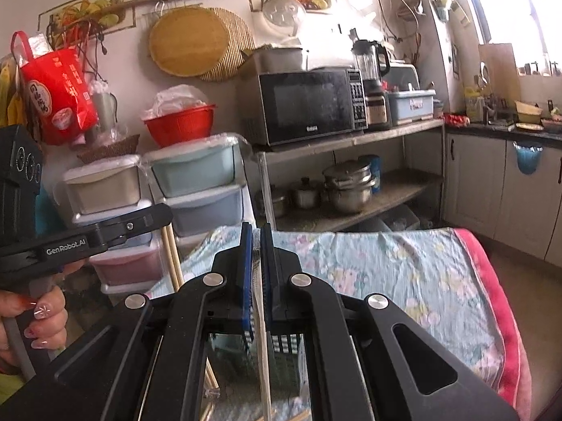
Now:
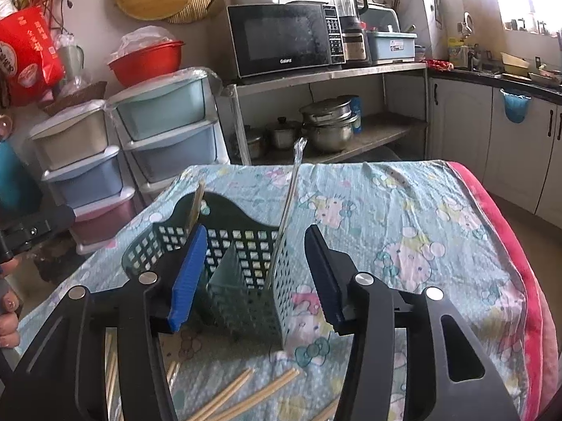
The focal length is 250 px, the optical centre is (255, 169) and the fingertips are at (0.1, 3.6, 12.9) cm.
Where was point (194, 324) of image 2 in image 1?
[228, 374]
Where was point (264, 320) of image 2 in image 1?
[287, 375]
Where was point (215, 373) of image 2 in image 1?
[244, 412]
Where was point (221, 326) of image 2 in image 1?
[251, 377]
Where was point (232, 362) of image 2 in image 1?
[258, 404]
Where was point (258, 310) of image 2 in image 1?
[283, 368]
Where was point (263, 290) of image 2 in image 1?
[289, 354]
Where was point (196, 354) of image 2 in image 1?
[229, 397]
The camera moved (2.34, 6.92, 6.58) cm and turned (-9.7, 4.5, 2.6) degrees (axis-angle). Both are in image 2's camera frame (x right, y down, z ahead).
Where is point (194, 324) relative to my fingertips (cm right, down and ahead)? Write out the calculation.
Same point in image 1: (228, 374)
Lens distortion: too large to triangulate
Depth by eye ≈ 25.4 cm
Right of the camera ≈ -7.4 cm
Down from the camera ≈ 18.9 cm
Offset = (right, down, depth) − fingertips = (-7.4, 18.9, 25.4) − (0.1, 3.6, 12.9) = (-7.5, 15.3, 12.5) cm
Between the fingers? no
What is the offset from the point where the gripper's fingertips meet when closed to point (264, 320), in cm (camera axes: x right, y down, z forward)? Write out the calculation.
Same point in image 1: (287, 375)
Lens distortion: too large to triangulate
Depth by eye ≈ 20.7 cm
Right of the camera ≈ 0.9 cm
Down from the camera ≈ 14.4 cm
Offset = (right, down, depth) − fingertips = (0.9, 14.4, 20.7) − (0.1, 3.6, 12.9) = (0.8, 10.8, 7.8) cm
Between the fingers? no
